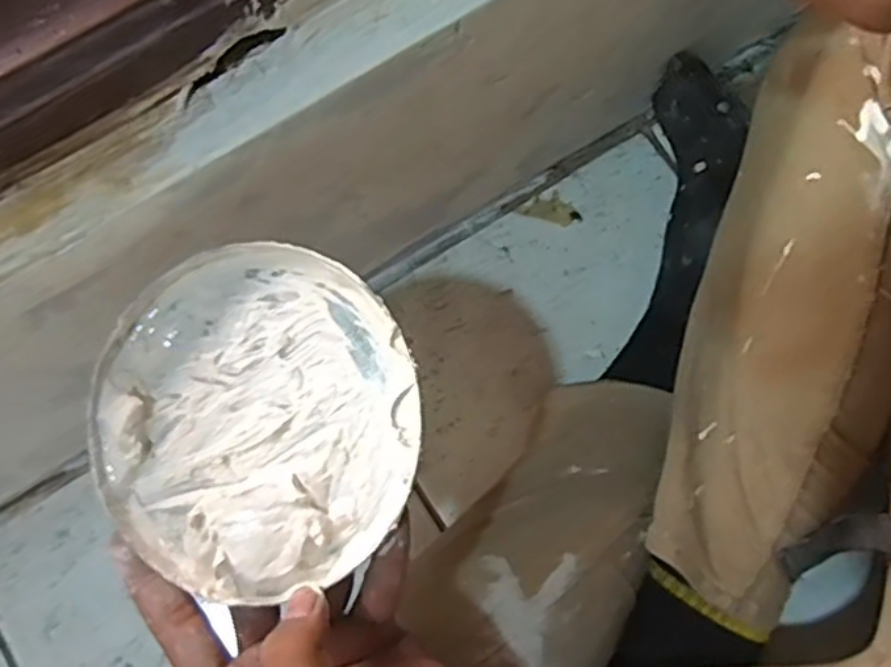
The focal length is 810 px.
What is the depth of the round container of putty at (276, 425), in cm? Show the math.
Opposite edges: (255, 242), (255, 606)
True size ≈ 16.0 cm
Apparent size = 606 - 242 = 364 px
Depth = focal length * true size / apparent size = 810 * 16.0 / 364 = 35.6 cm
